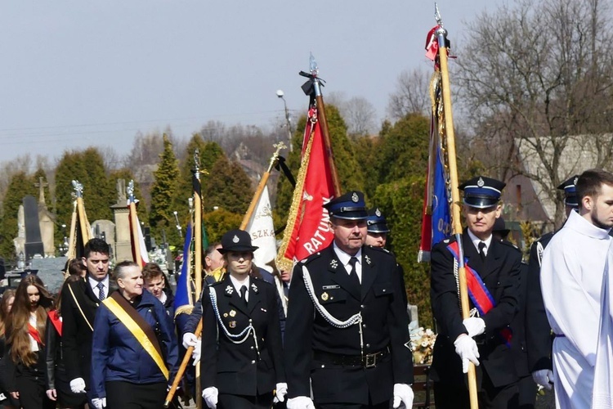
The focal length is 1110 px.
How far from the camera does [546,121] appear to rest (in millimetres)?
35656

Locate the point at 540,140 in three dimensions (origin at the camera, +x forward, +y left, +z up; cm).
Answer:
(3547, -746, 204)

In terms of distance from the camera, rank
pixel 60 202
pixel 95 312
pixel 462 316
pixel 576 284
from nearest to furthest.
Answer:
pixel 576 284 → pixel 462 316 → pixel 95 312 → pixel 60 202

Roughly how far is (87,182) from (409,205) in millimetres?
43126

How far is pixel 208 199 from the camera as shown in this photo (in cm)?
5256

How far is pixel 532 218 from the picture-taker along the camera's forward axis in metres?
48.7

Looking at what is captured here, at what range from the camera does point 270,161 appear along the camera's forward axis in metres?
11.2

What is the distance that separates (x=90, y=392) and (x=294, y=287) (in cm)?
251

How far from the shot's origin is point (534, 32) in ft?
114

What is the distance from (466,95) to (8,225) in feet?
103

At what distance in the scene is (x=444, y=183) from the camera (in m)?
8.09

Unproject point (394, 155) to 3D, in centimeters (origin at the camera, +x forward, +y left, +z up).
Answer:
(4022, -318, 176)

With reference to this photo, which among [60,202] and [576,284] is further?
[60,202]

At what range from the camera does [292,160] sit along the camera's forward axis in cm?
3569

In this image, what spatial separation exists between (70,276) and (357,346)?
14.0ft

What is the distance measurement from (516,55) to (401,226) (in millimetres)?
16348

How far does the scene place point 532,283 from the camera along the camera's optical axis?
718 centimetres

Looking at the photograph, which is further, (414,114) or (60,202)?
(60,202)

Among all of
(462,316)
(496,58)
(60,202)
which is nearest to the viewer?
(462,316)

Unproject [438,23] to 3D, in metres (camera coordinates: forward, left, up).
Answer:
(7.85, -0.93, 1.28)

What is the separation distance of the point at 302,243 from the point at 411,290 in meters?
9.10

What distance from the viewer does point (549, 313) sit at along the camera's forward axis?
620 centimetres

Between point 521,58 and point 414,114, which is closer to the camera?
point 521,58
